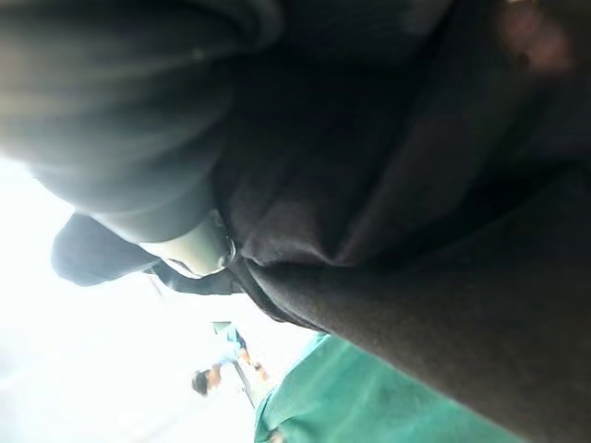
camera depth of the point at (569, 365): 4.7 centimeters
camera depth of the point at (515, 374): 5.1 centimeters
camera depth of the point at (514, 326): 5.2 centimeters
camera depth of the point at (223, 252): 8.6 centimeters
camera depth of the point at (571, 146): 5.6 centimeters
